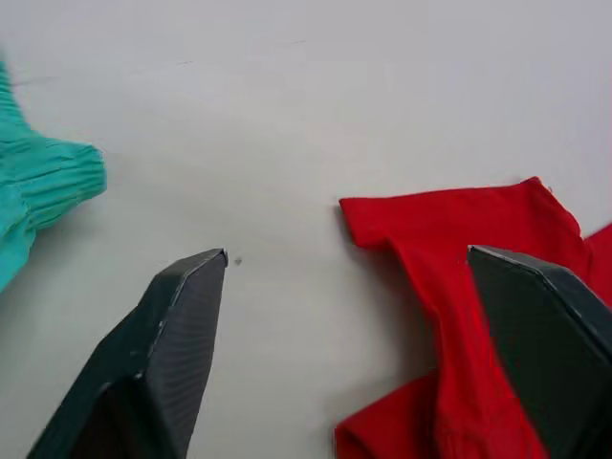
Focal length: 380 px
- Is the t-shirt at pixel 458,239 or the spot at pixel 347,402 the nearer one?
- The spot at pixel 347,402
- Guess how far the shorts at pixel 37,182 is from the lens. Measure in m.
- 0.128 m
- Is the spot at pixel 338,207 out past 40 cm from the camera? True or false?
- False
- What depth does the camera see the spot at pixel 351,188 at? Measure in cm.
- 17.8 cm
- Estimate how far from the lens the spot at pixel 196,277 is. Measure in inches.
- 3.0 in
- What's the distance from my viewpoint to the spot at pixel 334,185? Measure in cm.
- 17.7 cm
